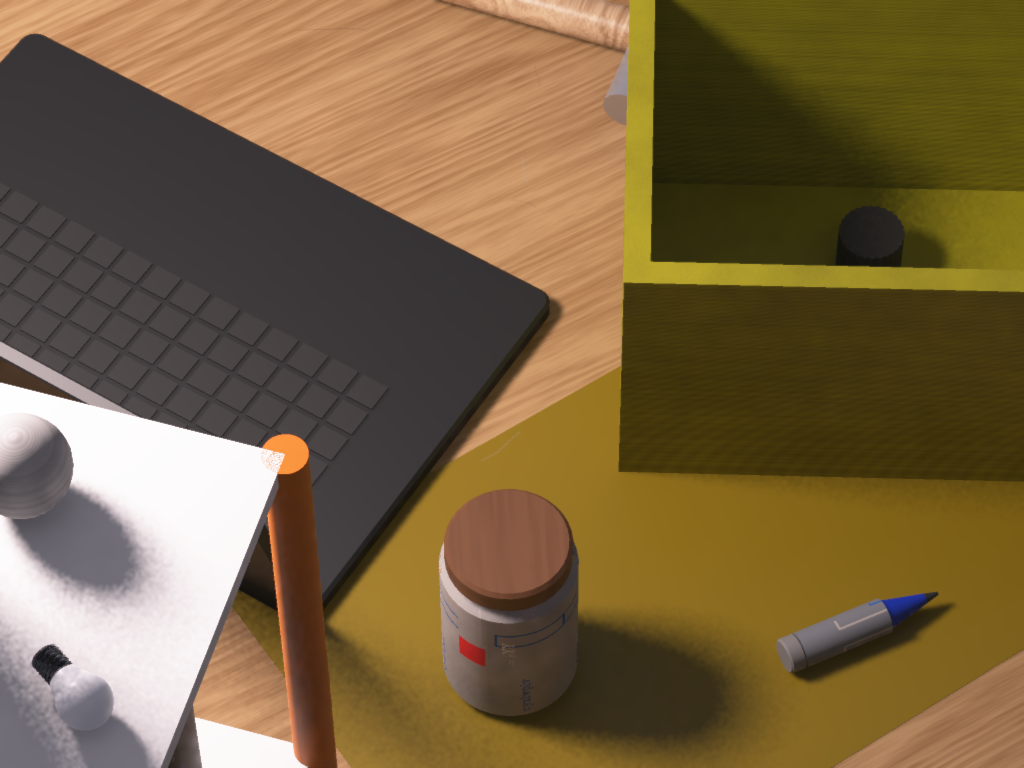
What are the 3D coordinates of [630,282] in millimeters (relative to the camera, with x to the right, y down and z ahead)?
(58, -49, 1919)

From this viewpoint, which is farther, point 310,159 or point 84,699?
point 310,159

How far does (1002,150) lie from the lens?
2127 mm

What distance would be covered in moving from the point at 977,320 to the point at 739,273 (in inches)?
4.75

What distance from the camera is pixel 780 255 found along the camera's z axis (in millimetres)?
2133

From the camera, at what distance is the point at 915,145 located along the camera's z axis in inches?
83.69

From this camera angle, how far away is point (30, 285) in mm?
2113

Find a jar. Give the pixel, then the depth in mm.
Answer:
[509,602], 1885 mm

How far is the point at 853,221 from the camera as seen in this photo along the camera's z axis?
210.9 cm

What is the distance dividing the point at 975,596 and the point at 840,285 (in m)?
0.20

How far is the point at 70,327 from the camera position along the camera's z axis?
2098 mm

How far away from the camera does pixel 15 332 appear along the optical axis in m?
2.10

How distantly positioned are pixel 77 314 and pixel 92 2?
227mm

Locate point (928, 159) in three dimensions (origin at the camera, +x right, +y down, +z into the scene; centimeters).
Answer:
(22.6, -12.2, 213.6)

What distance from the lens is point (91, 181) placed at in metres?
2.15

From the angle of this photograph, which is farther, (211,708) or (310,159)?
(310,159)

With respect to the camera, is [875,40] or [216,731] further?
[875,40]

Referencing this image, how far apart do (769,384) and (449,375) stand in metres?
0.19

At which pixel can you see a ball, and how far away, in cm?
(32, 465), 145.7 cm
